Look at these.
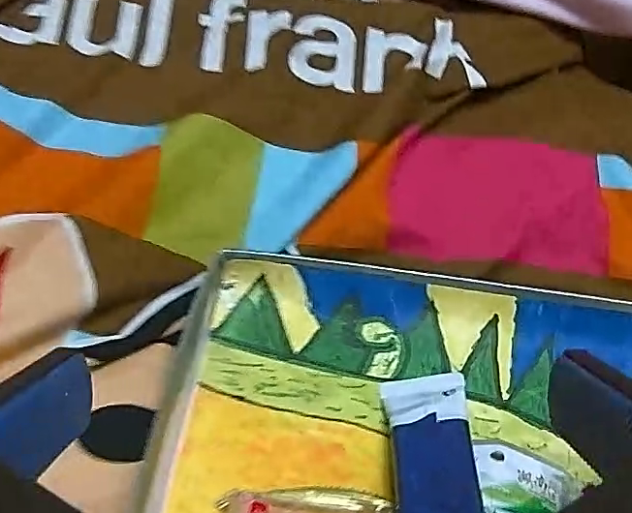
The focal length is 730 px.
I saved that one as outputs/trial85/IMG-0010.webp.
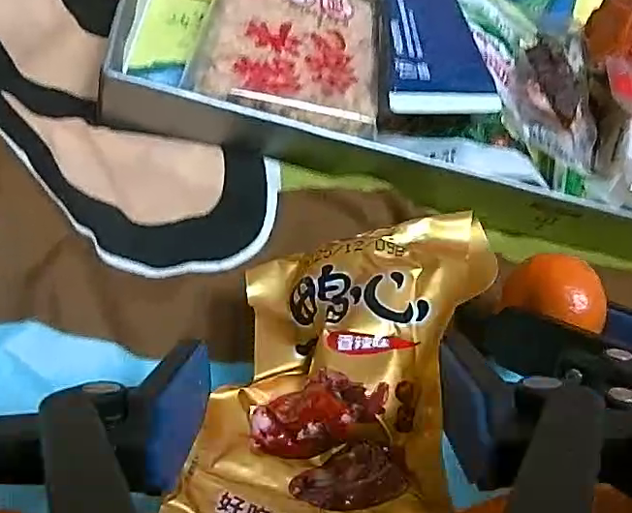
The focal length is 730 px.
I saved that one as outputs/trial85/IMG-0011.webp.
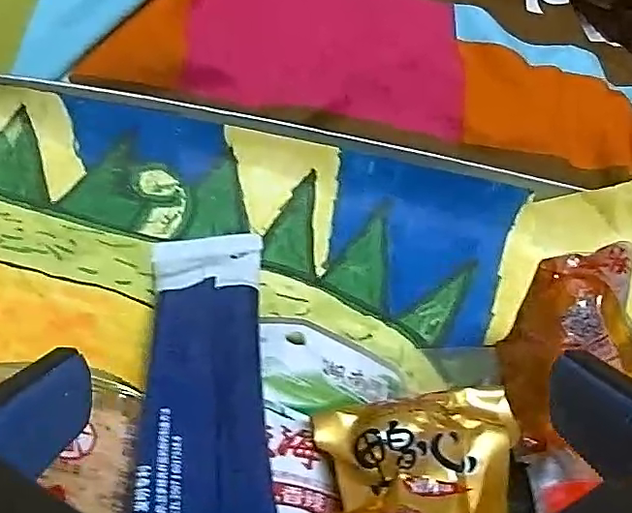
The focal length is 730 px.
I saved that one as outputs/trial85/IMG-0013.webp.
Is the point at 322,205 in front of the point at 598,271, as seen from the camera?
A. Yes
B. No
B

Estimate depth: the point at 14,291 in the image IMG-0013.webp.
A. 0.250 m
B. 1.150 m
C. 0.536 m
A

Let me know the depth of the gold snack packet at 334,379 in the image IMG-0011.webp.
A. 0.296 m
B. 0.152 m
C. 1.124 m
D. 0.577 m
B

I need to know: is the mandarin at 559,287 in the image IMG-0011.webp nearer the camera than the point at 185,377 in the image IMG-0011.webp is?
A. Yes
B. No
B

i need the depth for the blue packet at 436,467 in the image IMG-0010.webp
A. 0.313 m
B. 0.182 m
A

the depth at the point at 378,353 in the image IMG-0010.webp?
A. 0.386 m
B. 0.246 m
A

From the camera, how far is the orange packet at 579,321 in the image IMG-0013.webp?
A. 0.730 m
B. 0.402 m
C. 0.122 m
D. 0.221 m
D

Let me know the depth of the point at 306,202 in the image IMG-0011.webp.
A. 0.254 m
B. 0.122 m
A

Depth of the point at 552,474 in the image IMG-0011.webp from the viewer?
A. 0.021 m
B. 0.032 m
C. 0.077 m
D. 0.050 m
C

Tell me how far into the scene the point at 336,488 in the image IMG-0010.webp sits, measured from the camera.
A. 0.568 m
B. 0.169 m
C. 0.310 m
C

